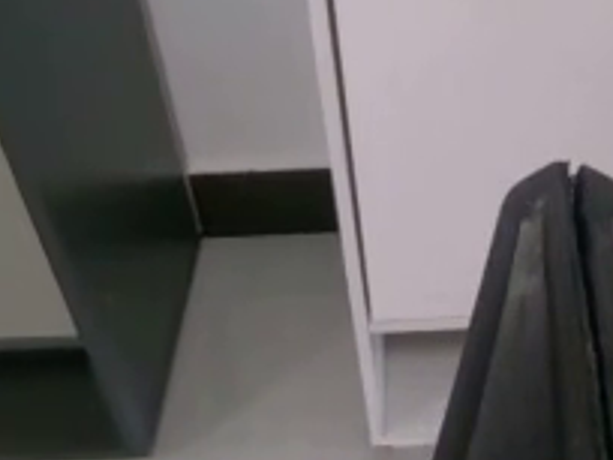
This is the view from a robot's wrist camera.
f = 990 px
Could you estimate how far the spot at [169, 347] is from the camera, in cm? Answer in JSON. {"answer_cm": 82.6}
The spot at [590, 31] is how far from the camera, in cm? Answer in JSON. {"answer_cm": 50.2}
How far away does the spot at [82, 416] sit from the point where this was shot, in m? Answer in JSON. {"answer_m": 0.756}
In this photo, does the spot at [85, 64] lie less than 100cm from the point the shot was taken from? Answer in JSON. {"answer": true}
